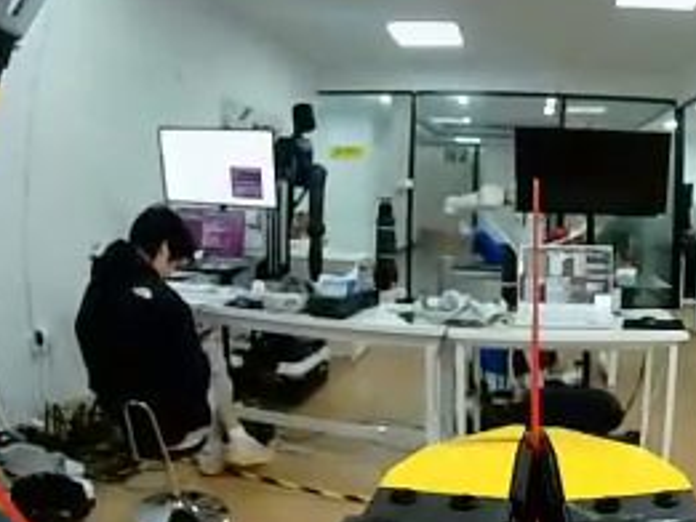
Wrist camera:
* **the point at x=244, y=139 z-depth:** 8 ft.
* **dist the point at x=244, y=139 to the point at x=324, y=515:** 5 ft.
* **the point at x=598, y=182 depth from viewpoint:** 7 ft.
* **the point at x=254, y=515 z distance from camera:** 7 ft.
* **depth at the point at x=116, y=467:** 7 ft.
